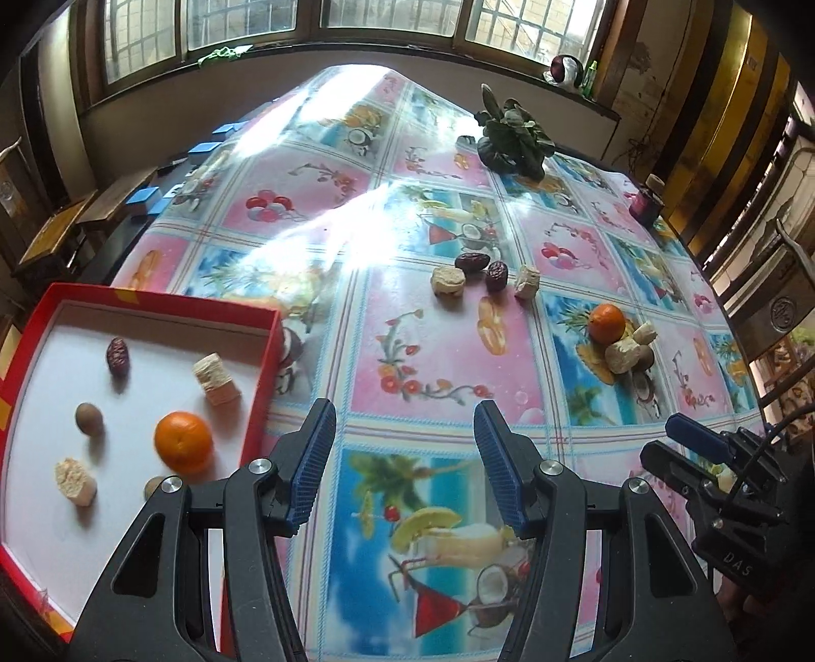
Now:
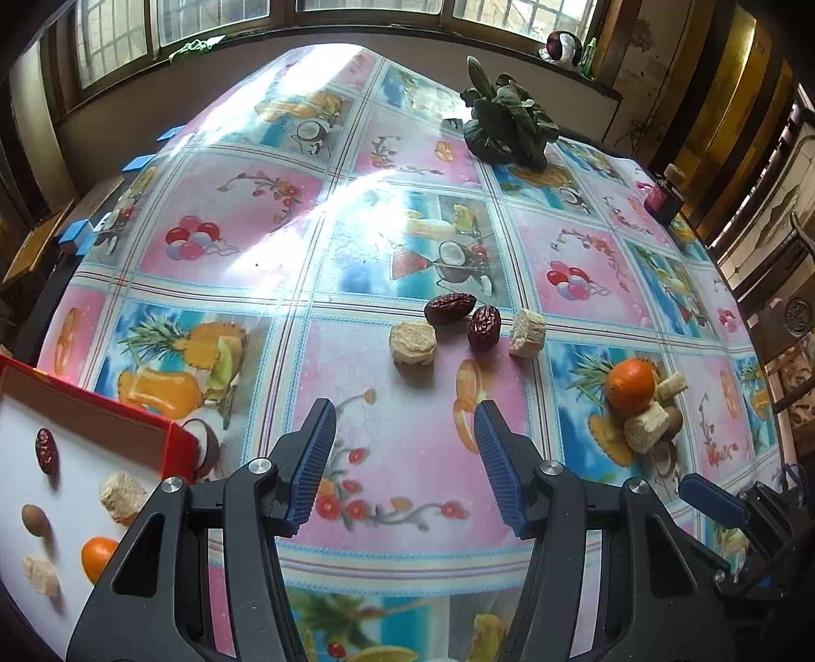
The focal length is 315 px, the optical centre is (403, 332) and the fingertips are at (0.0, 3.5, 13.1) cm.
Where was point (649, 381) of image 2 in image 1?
[619, 317]
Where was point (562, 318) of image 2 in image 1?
[553, 279]
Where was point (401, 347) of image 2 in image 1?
[441, 280]
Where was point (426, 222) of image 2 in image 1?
[451, 210]
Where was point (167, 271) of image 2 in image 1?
[248, 228]
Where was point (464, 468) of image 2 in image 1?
[487, 364]
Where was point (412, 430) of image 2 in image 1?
[449, 336]
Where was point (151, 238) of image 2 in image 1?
[232, 203]
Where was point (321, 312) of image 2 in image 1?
[380, 261]
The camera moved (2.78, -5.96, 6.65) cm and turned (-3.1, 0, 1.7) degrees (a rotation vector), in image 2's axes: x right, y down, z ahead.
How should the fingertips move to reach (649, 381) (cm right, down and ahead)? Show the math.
Match in image 1: (619, 317)
Lens distortion: too large to triangulate
Estimated depth: about 14.8 cm
Right of the camera: about 15.1 cm
Down from the camera: about 3.0 cm
From the fingertips = (right, down, depth) - fingertips = (15.1, 3.0, 14.8) - (0.0, 3.5, 13.1) = (15.1, -0.5, 1.7) cm
Between the fingers? no
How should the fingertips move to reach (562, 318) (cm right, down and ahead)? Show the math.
Match in image 1: (553, 279)
Lens distortion: too large to triangulate
Estimated depth: about 20.3 cm
Right of the camera: about 11.3 cm
Down from the camera: about -1.0 cm
From the fingertips = (right, down, depth) - fingertips = (11.3, -1.0, 20.3) - (0.0, 3.5, 13.1) = (11.3, -4.5, 7.2) cm
Between the fingers? no
